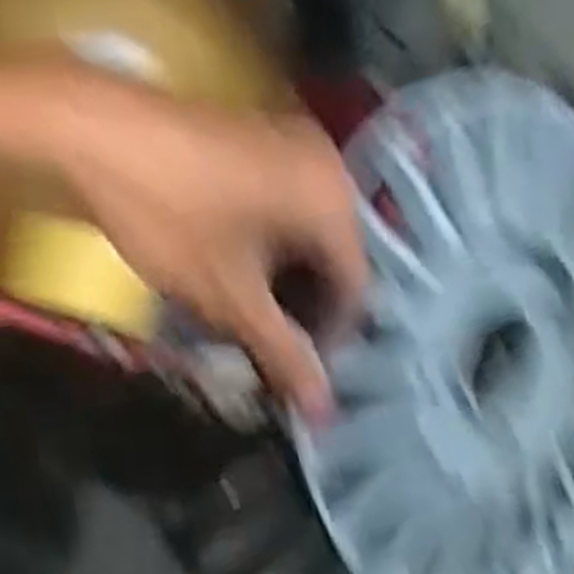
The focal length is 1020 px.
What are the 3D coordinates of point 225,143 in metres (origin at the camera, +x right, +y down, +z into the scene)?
(-0.019, -0.045, 0.324)

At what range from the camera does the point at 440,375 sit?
0.595m

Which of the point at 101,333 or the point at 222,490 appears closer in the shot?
the point at 101,333

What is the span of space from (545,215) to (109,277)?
273mm

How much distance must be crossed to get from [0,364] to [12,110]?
1.302ft

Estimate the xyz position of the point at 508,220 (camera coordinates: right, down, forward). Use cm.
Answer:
(13.4, -4.0, 62.5)

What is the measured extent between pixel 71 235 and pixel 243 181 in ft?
1.047

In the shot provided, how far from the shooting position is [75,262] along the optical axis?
2.067 feet

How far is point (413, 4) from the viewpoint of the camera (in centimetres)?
55.4

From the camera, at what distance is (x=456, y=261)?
0.600 metres

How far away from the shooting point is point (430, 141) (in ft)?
1.863

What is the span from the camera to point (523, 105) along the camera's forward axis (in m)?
0.613

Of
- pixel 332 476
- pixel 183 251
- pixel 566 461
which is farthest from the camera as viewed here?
pixel 566 461

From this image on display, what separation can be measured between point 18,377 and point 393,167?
29.5cm

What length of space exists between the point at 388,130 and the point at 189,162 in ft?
0.861

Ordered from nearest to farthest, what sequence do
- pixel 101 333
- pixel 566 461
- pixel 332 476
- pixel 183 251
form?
pixel 183 251 < pixel 332 476 < pixel 101 333 < pixel 566 461

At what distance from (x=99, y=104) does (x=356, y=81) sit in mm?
330

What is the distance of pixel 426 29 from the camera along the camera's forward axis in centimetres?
56.5

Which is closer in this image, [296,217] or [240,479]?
[296,217]

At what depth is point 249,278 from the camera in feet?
1.127

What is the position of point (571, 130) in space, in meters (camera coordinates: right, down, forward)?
(0.174, -0.095, 0.638)

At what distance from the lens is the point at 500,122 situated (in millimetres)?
606

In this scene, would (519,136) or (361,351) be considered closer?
(361,351)
